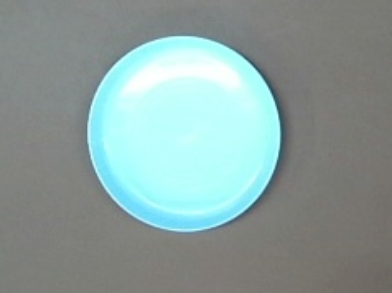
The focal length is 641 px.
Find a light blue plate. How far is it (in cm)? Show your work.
Pixel: (183, 134)
Endpoints: (88, 134), (282, 134)
Size in pixels = 282 - 88 = 194 px
Physical size ≈ 18.8 cm
Depth = focal length × physical size / size in pixels = 641 × 18.8 / 194 = 62.1 cm
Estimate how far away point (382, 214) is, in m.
0.62
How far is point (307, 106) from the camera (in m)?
0.61
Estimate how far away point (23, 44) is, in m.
0.62
